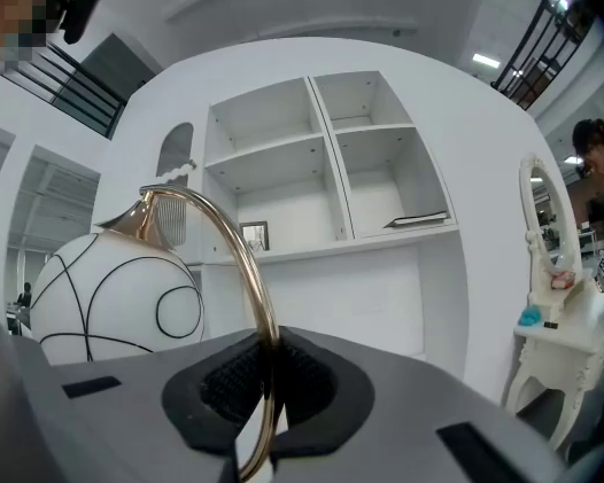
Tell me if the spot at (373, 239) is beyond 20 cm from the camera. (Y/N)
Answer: Y
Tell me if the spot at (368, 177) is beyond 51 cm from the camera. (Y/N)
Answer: Y
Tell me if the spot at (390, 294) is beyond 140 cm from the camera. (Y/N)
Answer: N
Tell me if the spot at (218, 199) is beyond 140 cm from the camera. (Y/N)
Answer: N
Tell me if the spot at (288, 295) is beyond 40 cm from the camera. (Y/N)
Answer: Y
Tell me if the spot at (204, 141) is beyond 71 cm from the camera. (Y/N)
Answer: N
